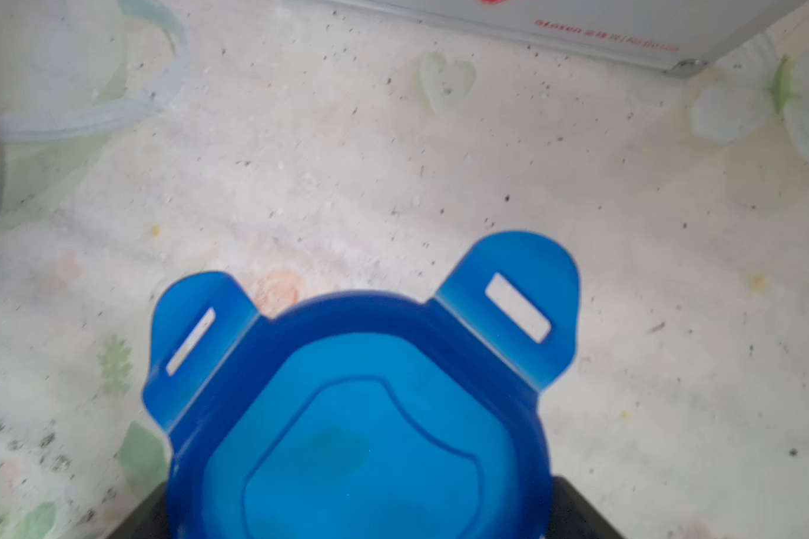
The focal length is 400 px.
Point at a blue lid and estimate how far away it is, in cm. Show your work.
Pixel: (359, 476)
Edge pixels: (156, 420), (538, 420)
Size in the image = 538 - 156 = 382 px
Physical size ≈ 8.1 cm
Depth = focal length · physical size / size in the image = 400 · 8.1 / 382 = 8.5 cm
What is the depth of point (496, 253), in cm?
8.4
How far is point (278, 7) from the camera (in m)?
0.248
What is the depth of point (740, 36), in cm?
19.3
